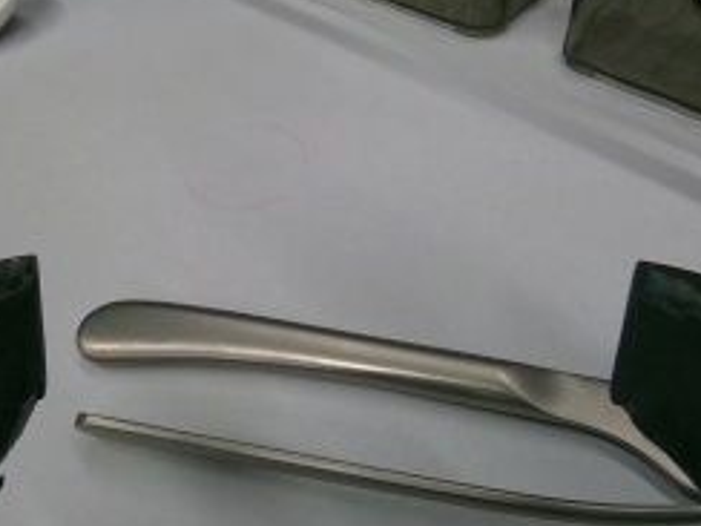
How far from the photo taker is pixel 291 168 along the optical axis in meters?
0.196

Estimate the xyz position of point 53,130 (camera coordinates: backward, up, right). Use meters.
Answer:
(-0.216, 0.049, -0.110)

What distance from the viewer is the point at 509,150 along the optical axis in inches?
7.62

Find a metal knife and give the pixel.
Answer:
[303, 349]

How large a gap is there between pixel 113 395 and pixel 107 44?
0.164m

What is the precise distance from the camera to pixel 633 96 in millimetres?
204

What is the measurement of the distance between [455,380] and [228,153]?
105mm

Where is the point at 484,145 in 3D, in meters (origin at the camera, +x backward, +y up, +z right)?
(-0.195, 0.036, 0.040)

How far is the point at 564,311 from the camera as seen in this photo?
0.159 meters

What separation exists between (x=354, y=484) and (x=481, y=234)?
7.6cm

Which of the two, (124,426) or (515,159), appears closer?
(124,426)

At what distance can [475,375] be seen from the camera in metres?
0.146

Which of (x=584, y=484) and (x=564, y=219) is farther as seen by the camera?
(x=564, y=219)

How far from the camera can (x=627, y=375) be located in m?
0.095

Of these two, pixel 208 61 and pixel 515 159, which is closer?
pixel 515 159

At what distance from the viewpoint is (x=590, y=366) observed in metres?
0.150

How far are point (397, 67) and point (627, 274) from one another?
4.16 inches

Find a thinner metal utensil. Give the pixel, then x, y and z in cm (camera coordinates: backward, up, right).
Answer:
(346, 467), at (-13.7, -4.4, -0.1)

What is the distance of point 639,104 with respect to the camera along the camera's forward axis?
201mm
